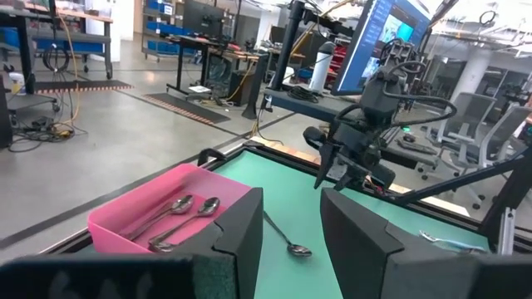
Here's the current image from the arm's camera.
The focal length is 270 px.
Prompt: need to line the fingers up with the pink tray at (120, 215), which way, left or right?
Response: left

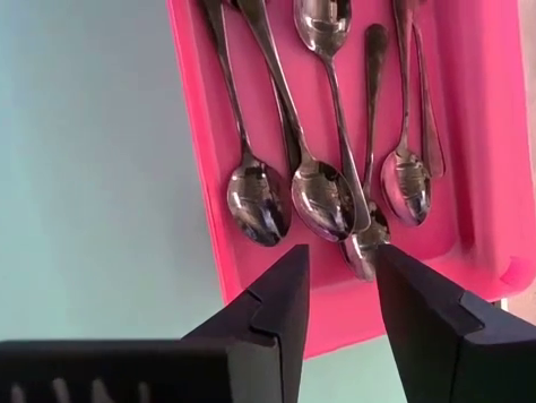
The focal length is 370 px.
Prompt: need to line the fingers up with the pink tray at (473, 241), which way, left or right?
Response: right

